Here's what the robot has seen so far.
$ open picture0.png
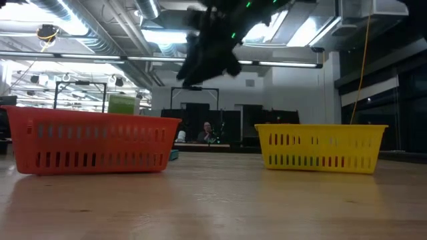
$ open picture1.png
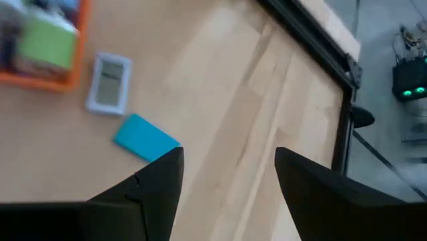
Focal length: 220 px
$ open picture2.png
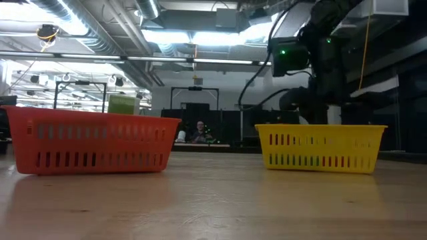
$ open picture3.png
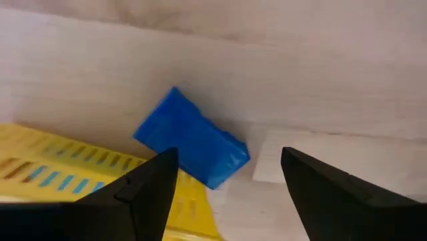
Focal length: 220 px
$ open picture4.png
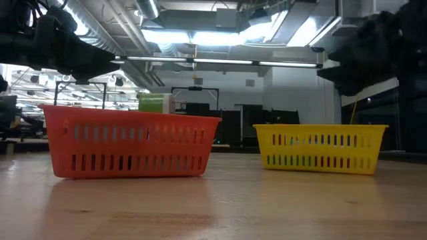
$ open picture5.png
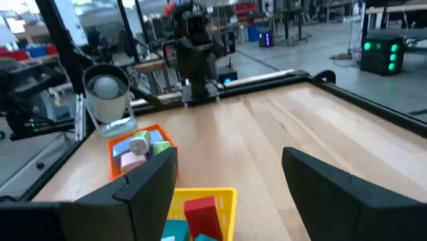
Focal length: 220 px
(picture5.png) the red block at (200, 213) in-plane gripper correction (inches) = 0.9 left, 4.6 down
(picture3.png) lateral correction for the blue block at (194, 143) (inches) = 0.8 left
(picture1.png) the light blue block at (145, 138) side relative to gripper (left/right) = left
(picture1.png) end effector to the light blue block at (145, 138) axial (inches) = 4.3
